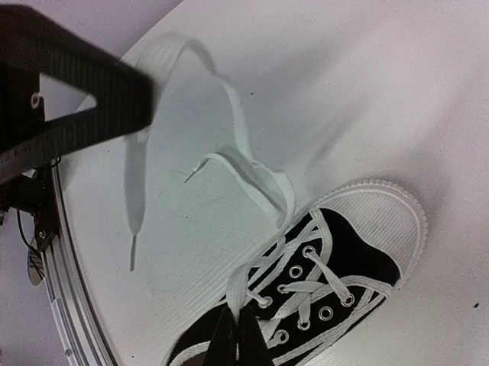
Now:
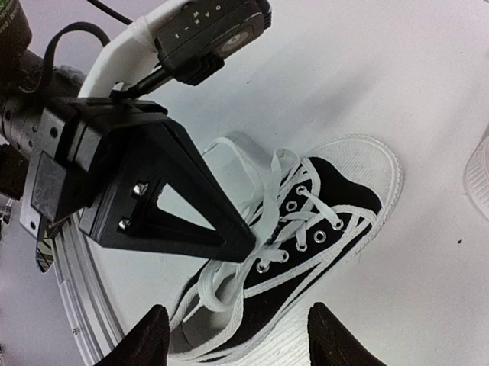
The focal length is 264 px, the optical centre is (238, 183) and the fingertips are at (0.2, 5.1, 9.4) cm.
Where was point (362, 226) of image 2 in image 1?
[375, 302]
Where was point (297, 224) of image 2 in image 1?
[301, 298]
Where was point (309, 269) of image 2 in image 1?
[310, 349]
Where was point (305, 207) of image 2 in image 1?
[311, 275]
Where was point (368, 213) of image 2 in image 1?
[384, 287]
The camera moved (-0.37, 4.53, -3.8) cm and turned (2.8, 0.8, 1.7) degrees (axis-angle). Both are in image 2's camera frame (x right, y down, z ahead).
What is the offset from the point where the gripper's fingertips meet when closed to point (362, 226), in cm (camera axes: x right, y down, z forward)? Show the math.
Match in image 1: (375, 302)
Lens distortion: too large to triangulate
Estimated depth ≈ 16.8 cm
Right of the camera ≈ 8.6 cm
Down from the camera ≈ 3.0 cm
Offset = (right, down, depth) - fingertips = (8.6, 3.0, 16.8) - (0.2, 5.1, 9.4) = (8.4, -2.1, 7.4) cm
Between the fingers? no
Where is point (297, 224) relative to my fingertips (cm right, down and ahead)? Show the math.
Match in image 1: (301, 298)
Lens distortion: too large to triangulate
Estimated depth ≈ 17.9 cm
Right of the camera = (x - centre x) · depth / focal length = (297 - 238) · 17.9 / 264 = 4.0 cm
Down from the camera = (y - centre y) · depth / focal length = (224 - 183) · 17.9 / 264 = 2.8 cm
Offset = (right, down, depth) - fingertips = (4.0, 2.8, 17.9) - (0.2, 5.1, 9.4) = (3.8, -2.3, 8.5) cm
Between the fingers? no
